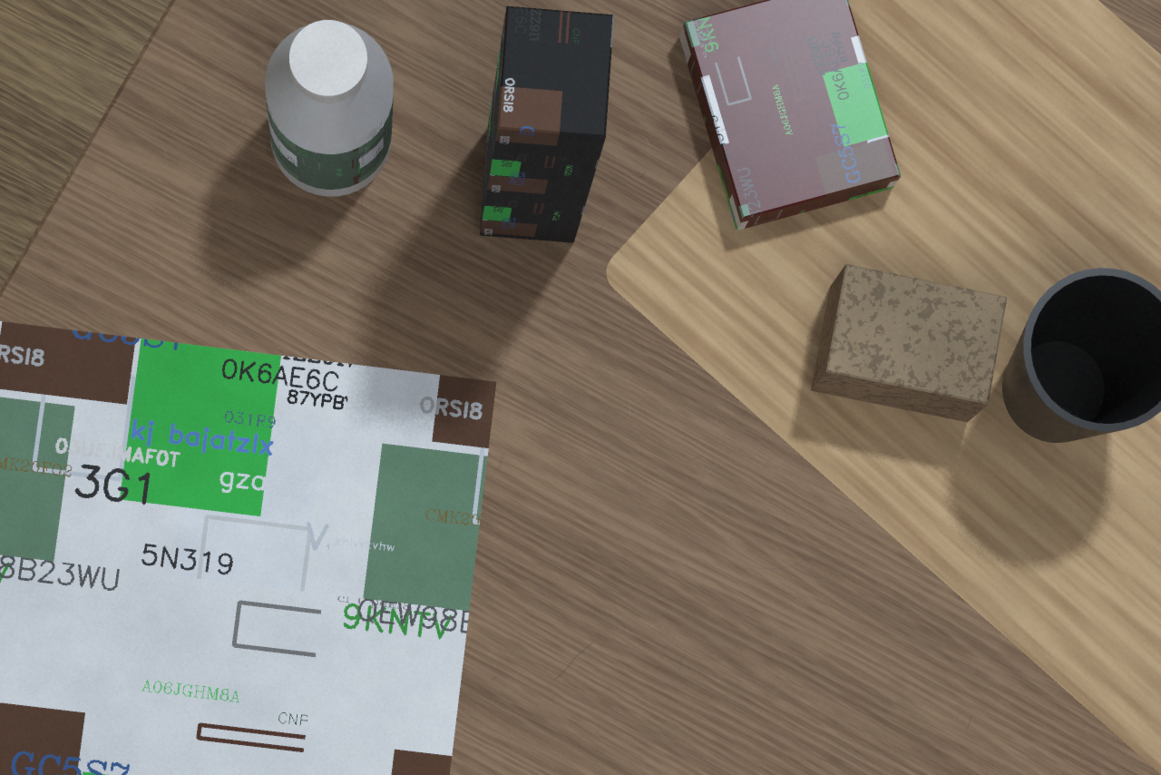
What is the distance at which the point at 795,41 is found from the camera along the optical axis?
156.5cm

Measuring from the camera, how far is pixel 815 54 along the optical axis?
1.564 m

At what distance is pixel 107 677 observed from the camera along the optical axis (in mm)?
1536

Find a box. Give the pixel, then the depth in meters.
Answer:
[909, 343], 1.521 meters

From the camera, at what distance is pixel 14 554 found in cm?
154.1

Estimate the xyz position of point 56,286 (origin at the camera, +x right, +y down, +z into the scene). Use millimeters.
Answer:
(-219, -42, 1559)

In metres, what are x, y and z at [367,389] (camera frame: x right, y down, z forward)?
(-0.089, 0.001, 1.560)

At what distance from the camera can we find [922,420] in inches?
61.88

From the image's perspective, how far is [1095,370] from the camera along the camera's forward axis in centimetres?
157.5

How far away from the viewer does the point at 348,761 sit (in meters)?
1.536

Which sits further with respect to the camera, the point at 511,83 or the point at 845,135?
the point at 845,135

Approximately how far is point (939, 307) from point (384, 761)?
0.295 metres

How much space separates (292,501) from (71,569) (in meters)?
0.095

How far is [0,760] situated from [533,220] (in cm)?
31.1

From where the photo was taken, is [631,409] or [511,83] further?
[631,409]

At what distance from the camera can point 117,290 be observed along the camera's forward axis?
1560 mm

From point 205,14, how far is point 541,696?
0.321 metres
